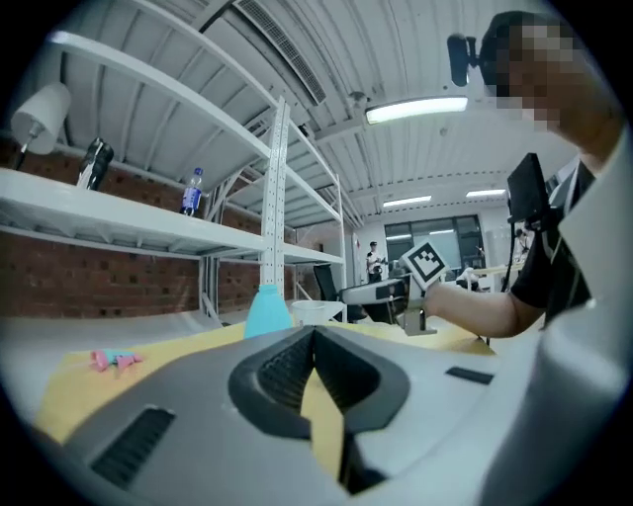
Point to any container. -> (268, 311)
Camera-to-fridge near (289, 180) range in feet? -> no fridge in view
